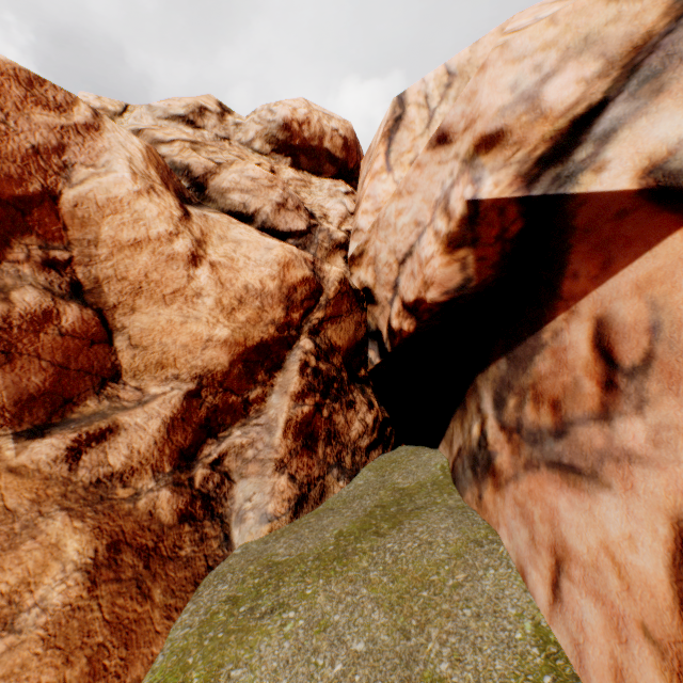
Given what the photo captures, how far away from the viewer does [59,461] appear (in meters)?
4.77

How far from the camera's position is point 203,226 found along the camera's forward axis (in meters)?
6.00

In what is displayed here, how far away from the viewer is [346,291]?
754 centimetres

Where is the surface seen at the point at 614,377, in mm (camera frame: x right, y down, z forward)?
(2451, 321, 3070)

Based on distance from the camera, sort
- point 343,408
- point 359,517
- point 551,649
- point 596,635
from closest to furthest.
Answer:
point 596,635
point 551,649
point 359,517
point 343,408

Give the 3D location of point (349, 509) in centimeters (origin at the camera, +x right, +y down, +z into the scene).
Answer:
(16, 340, 691)

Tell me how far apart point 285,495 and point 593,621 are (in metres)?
4.94

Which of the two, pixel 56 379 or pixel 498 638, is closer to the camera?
pixel 498 638

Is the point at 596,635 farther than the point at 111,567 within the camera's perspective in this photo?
No

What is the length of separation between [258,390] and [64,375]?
9.79ft

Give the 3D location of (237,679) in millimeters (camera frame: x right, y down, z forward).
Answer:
(-1128, 3663, 3703)

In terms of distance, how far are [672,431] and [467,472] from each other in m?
4.20

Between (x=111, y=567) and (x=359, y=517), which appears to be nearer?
(x=111, y=567)

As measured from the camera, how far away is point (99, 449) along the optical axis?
5121 millimetres

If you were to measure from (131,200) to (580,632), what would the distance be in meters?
7.55

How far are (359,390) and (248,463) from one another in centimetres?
321

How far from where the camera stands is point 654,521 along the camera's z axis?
8.30 ft

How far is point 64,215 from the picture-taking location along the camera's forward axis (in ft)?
16.3

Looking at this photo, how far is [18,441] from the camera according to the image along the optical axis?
14.8 ft

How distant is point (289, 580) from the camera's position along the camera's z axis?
16.1ft

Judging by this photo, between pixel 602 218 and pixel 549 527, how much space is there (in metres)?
3.22

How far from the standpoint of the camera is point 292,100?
32.1 ft

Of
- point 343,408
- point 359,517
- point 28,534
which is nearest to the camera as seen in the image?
point 28,534
